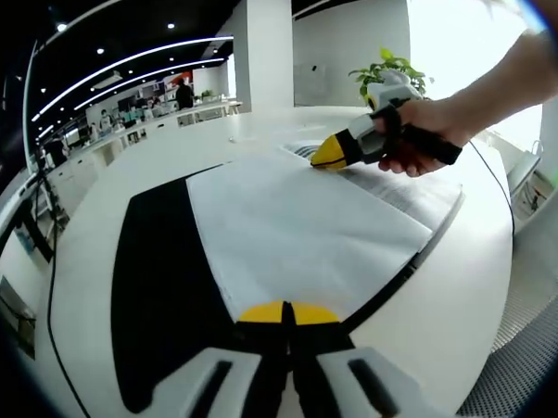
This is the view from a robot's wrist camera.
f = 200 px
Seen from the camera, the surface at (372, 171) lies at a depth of 10.2 in.
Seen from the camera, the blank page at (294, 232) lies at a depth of 6.9 in.
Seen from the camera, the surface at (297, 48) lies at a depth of 111.4 in.
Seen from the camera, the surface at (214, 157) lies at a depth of 14.9 in.
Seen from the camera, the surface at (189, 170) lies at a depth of 13.2 in.
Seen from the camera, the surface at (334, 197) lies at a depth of 8.4 in.
